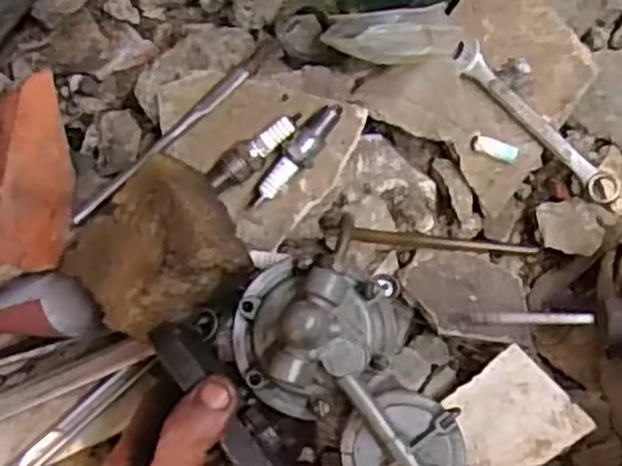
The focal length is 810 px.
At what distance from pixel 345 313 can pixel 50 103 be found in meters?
0.229

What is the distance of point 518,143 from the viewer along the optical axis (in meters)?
0.500

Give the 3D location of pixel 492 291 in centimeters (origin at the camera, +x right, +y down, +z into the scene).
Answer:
(11.1, 3.6, 49.0)

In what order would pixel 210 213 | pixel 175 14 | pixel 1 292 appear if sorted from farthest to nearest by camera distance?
pixel 175 14, pixel 1 292, pixel 210 213

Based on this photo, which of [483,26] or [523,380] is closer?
[523,380]

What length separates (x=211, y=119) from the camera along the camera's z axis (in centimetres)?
49.0

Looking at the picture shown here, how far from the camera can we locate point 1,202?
45.8 centimetres

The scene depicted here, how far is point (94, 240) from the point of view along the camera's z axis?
46.2cm

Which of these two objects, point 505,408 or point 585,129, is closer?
point 505,408

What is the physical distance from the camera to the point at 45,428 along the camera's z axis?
0.489m

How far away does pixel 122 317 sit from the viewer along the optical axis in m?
0.434

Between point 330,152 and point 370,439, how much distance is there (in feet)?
0.595

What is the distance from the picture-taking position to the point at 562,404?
44.3 centimetres

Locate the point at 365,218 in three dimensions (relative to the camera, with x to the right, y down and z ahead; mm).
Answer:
(33, -9, 497)

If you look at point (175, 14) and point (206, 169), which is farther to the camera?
point (175, 14)

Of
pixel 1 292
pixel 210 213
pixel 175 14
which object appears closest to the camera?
pixel 210 213

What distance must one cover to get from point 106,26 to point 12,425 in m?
0.261

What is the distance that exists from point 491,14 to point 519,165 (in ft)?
0.315

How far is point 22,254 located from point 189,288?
0.346 ft

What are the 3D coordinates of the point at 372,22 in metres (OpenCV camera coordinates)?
(0.036, -0.122, 0.468)

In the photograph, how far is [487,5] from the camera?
0.502 metres

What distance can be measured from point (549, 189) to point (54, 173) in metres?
0.307

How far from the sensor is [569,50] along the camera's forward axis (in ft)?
1.615
